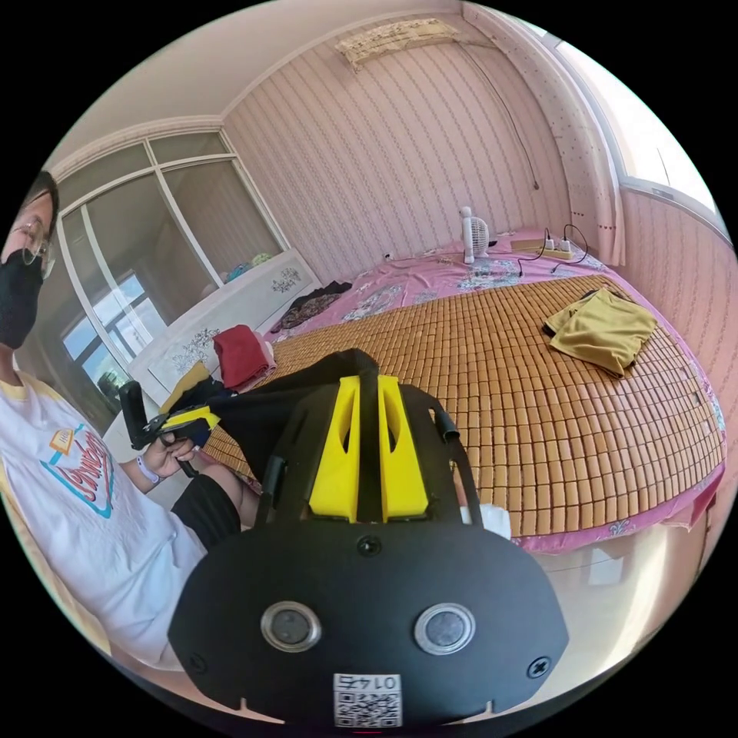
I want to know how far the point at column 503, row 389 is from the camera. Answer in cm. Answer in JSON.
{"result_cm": 42.5}
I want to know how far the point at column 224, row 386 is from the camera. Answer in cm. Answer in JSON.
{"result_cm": 90.6}
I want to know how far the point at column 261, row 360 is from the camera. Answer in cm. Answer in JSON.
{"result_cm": 97.6}
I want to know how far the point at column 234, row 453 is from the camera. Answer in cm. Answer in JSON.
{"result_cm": 65.0}
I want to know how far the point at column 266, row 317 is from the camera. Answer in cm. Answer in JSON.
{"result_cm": 163.4}
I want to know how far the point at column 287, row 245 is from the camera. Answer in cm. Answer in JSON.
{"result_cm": 192.7}
